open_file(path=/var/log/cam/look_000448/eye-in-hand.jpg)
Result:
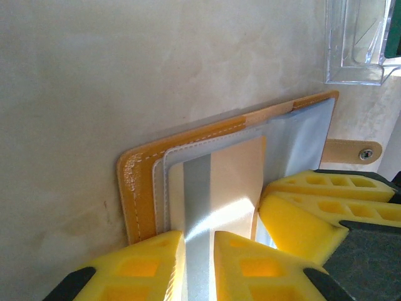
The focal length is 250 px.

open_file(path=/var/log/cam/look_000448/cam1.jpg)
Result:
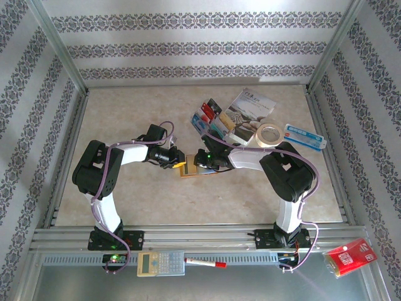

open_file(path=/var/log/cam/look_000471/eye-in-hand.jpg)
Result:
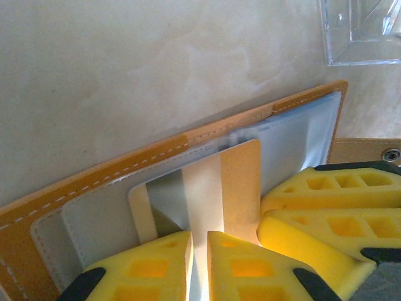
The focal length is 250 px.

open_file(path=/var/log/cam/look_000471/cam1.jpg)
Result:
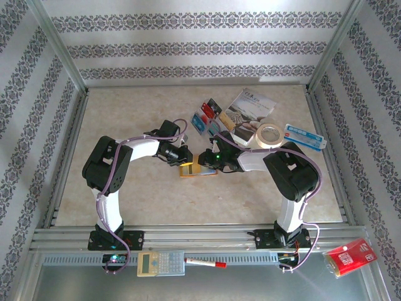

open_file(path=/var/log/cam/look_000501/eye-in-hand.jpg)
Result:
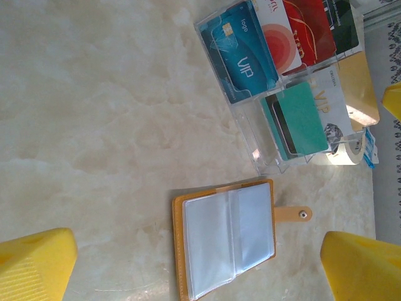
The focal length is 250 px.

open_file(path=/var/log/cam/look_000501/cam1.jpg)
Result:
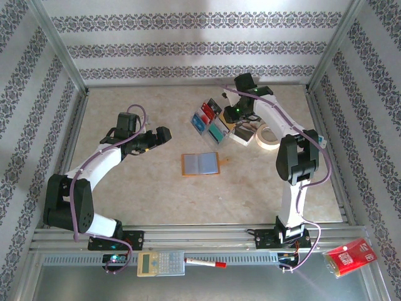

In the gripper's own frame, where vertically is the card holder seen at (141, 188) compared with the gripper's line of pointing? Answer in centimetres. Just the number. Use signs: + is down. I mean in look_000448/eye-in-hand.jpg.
-2.8
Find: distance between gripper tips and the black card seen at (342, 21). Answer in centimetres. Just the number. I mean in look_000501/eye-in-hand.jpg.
28.3
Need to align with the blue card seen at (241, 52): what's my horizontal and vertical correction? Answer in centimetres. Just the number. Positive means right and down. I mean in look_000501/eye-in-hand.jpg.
[+4.5, -5.3]
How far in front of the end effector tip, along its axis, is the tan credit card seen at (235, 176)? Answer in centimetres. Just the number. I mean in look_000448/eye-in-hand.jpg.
2.3
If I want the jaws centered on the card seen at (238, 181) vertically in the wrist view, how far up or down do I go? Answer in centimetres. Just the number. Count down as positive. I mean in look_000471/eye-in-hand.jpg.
-1.9
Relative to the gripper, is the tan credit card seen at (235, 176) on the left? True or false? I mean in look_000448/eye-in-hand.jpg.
false
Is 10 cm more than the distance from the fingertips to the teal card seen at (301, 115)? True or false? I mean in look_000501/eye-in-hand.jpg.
false
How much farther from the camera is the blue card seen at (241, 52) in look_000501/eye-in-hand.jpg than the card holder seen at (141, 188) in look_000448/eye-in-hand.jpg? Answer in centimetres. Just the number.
18.2
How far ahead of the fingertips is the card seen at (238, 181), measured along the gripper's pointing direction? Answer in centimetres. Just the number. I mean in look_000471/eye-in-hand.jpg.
1.3
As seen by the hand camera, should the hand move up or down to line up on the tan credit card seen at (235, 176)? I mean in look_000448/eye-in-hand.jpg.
up
